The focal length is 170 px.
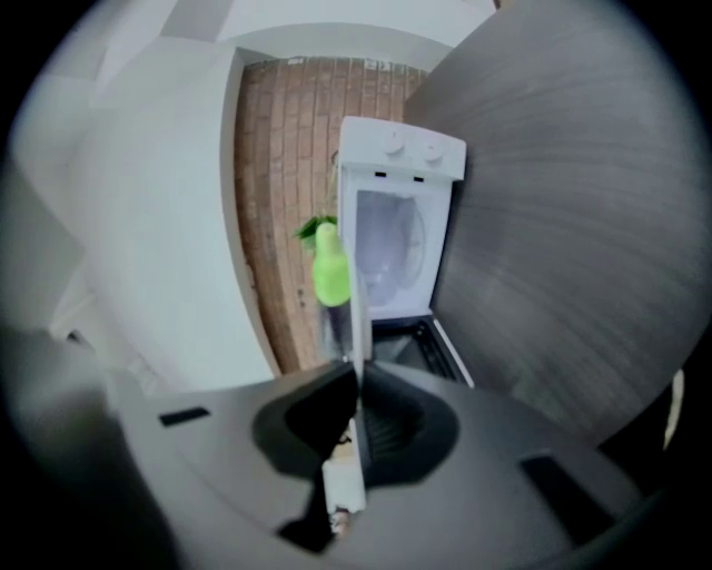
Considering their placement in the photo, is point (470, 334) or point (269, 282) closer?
point (470, 334)

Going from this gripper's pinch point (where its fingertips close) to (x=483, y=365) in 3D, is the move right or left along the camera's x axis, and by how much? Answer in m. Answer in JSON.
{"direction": "right", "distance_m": 0.243}

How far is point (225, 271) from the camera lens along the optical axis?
56.7cm

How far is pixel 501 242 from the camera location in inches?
8.84

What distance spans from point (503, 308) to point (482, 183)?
22.9cm

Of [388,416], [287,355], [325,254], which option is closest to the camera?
[388,416]

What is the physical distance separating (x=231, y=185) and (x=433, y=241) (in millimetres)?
720

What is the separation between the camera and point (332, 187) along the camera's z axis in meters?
0.609

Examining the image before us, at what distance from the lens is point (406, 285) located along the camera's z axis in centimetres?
49.2

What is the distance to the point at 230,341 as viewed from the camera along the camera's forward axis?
72.4 cm

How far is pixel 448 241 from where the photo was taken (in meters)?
0.362

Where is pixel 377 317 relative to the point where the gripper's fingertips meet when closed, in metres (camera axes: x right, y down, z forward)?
(0.055, 0.037, 0.314)

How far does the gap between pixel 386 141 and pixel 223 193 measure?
577 millimetres

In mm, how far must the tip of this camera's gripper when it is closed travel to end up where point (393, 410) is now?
43

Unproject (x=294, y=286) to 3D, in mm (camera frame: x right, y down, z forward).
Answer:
(-313, 20, 778)

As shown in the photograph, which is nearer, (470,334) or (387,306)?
(470,334)

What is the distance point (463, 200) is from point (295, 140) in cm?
63.4

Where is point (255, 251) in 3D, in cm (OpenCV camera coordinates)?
(-46.7, -14.1, 67.8)

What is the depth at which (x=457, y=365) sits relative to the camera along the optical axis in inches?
12.18

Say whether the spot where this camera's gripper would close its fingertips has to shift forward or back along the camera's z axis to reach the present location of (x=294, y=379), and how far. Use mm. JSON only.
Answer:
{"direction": "back", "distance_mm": 34}

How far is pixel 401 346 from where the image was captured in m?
0.375

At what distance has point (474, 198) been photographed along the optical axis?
10.58 inches

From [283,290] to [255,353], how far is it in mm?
389

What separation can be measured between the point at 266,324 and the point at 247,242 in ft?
1.510

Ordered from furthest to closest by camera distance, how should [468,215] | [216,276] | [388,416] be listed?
[216,276] → [468,215] → [388,416]

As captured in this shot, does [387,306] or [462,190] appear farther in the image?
[387,306]

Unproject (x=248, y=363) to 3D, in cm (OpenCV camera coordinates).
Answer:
(-63.4, 46.6, 80.6)
